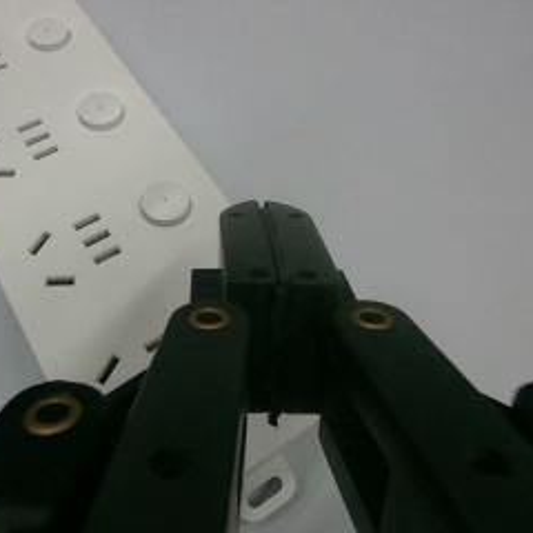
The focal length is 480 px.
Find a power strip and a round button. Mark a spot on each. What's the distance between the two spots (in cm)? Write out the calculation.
Power strip: at (89, 196), depth ≈ 14.5 cm
Round button: at (165, 198), depth ≈ 14.4 cm
Difference in the image plane ≈ 2.3 cm
Depth difference = 14.5 − 14.4 = 0.1 cm
Total distance = √(difference in the image plane² + depth difference²) = √(2.3² + 0.1²) = 2.3 cm
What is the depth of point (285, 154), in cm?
19.4
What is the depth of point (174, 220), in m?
0.141
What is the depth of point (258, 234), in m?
0.100
